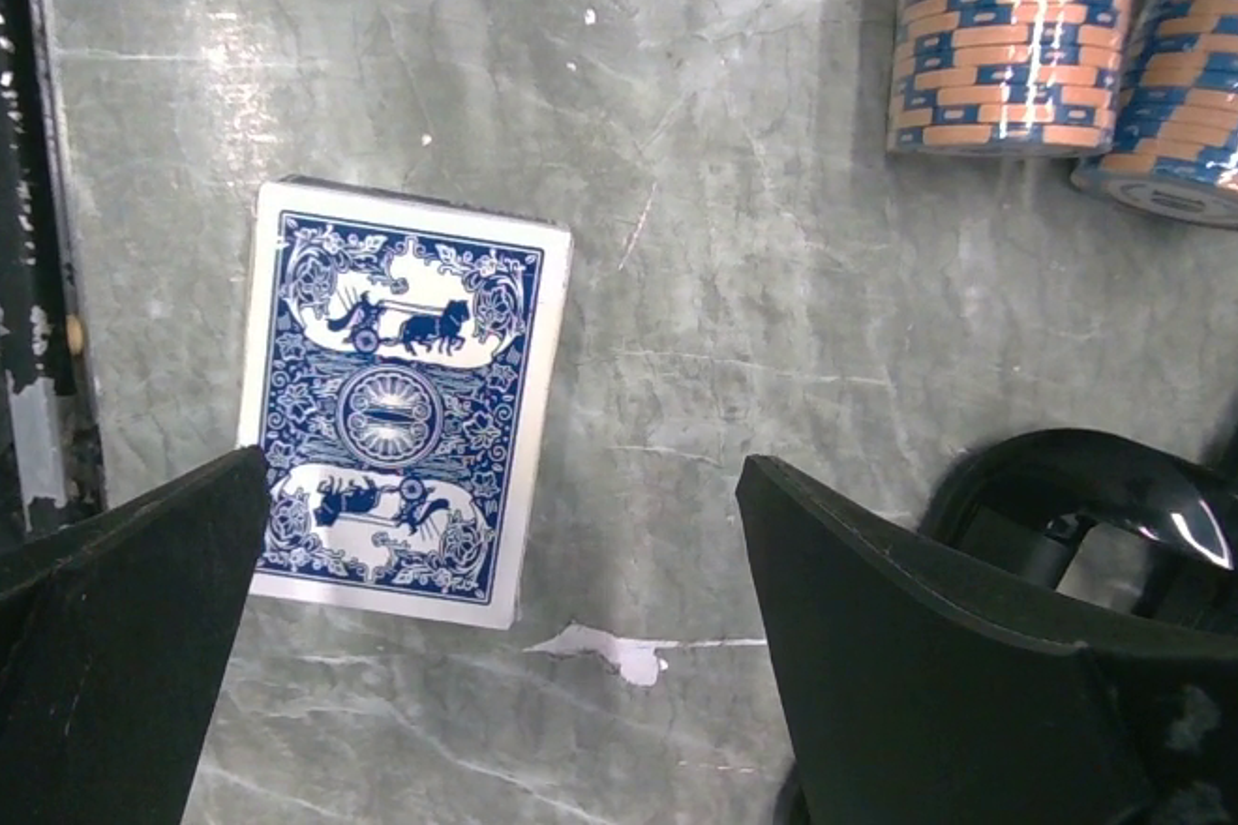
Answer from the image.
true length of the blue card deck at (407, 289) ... 9.0 centimeters
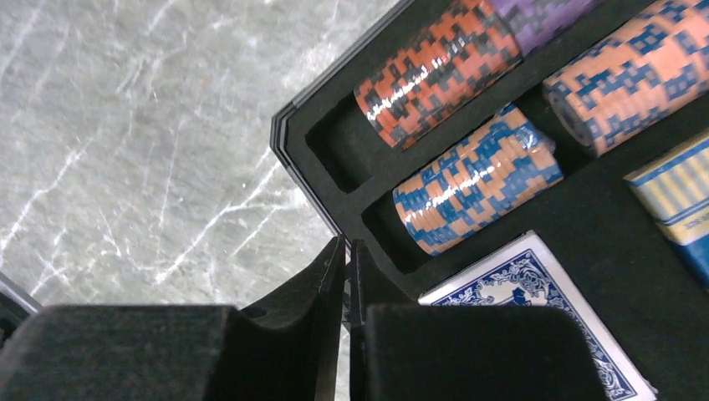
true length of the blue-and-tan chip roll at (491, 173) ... 6.8 centimeters
